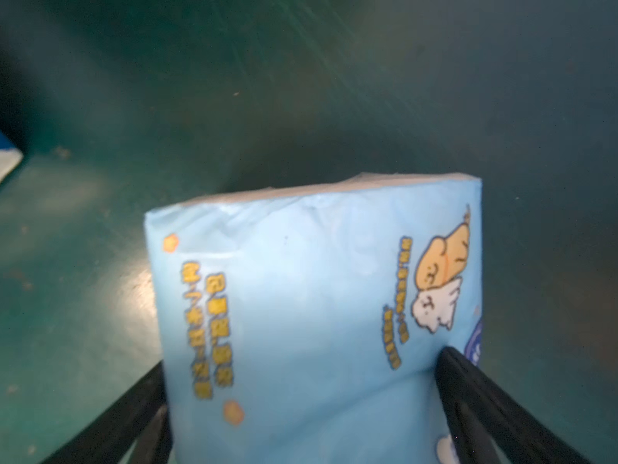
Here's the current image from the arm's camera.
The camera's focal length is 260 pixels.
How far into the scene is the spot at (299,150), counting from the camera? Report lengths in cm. 12.3 cm
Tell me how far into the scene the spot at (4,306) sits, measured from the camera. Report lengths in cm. 12.4 cm
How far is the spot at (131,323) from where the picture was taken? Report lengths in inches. 5.0 in
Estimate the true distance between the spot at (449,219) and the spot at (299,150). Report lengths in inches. 2.9 in
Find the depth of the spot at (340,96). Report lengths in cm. 12.1 cm
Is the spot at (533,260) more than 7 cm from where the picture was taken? Yes
